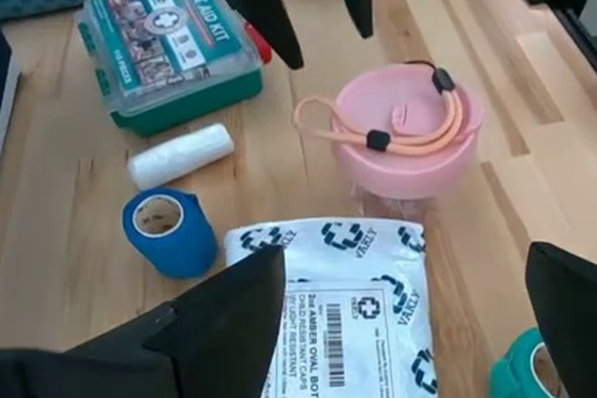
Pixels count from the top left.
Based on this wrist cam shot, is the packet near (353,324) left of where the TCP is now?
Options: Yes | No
Yes
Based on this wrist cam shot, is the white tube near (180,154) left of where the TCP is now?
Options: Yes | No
Yes
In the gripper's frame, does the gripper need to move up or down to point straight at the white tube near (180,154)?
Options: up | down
down
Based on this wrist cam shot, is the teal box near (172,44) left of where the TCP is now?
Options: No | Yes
Yes
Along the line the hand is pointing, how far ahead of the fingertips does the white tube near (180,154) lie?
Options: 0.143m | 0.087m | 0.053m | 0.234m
0.234m
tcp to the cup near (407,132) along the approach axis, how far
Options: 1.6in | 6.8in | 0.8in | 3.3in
6.8in
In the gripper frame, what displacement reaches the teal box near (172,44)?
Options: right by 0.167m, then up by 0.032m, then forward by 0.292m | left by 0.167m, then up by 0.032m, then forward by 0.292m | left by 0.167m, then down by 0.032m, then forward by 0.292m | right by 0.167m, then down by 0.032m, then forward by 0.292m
left by 0.167m, then up by 0.032m, then forward by 0.292m
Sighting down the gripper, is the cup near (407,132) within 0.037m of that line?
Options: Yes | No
Yes
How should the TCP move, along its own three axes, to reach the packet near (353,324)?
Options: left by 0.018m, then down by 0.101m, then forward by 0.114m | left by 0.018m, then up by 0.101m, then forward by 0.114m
left by 0.018m, then down by 0.101m, then forward by 0.114m
